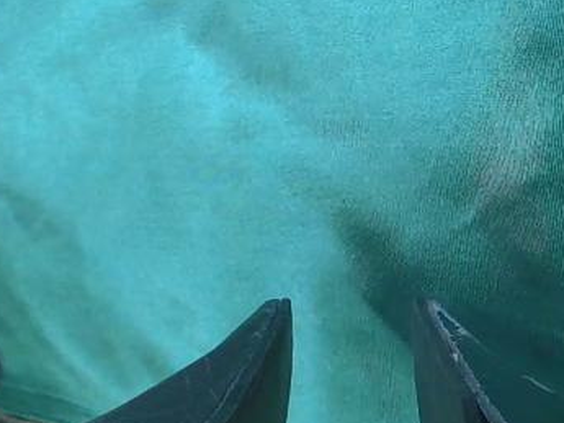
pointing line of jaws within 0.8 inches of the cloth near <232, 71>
no
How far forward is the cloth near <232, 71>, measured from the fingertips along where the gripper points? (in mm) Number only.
66
